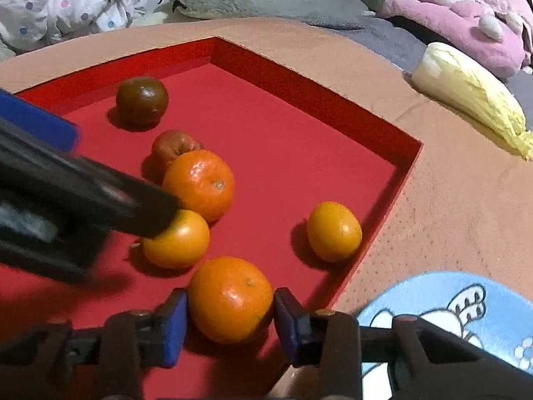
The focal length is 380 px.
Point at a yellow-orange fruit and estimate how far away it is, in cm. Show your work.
Position in the image: (335, 232)
Edge pixels: (313, 252), (353, 213)
Size in the image = sqrt((353 - 313)**2 + (252 - 213)**2) = 56 px
True size ~ 3.2 cm
Distance = focal length * true size / size in the image = 380 * 3.2 / 56 = 21.7 cm
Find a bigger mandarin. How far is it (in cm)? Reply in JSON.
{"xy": [199, 185], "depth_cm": 19.9}
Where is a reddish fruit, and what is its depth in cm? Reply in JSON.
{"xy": [175, 147], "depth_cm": 22.4}
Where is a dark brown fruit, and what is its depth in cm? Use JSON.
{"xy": [142, 102], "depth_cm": 26.0}
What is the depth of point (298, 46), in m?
0.473
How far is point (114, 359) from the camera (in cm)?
7.3
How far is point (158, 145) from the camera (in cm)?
22.6
